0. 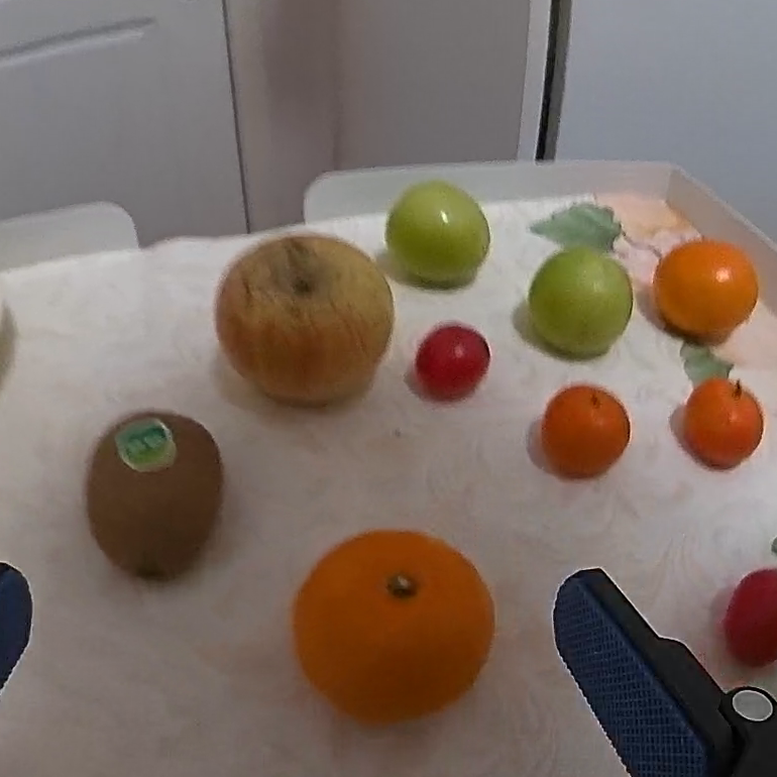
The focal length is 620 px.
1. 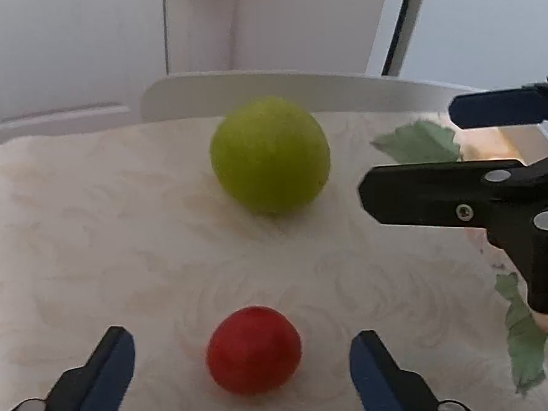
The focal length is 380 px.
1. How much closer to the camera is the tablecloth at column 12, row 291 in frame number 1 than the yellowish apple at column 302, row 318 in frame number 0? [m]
0.077 meters
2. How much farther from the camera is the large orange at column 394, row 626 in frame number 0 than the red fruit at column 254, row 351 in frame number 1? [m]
0.028 meters
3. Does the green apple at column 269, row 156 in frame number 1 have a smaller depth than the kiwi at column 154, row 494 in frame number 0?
yes
